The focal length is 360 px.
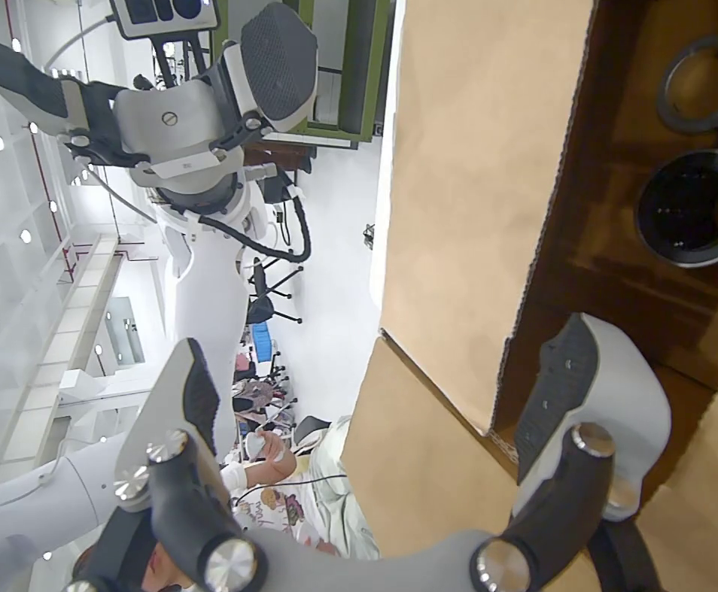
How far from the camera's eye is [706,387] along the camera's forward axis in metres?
0.187

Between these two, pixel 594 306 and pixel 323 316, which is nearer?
pixel 594 306

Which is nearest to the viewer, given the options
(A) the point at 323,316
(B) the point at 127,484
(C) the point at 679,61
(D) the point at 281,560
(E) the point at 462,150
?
(D) the point at 281,560

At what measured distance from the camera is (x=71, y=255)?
5.610m

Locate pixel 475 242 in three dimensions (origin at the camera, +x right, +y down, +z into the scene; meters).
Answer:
(0.048, -0.022, 0.150)

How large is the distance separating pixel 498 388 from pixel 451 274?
0.183 ft

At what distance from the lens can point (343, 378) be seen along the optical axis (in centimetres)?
257.7

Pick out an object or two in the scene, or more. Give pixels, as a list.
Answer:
- dark cup (698,210)
- dark ring (705,83)

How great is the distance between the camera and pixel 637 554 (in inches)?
2.46

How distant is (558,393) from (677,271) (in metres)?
0.193

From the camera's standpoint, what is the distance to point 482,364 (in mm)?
156

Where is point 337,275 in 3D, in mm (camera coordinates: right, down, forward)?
(-173, -124, 2495)

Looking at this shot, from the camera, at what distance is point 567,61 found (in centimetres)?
10.4

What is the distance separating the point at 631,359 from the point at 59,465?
532 mm

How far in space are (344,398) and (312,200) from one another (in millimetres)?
1517

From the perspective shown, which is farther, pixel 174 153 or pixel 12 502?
pixel 12 502

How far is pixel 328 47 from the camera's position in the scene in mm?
1634

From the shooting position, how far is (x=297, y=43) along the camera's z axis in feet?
0.629
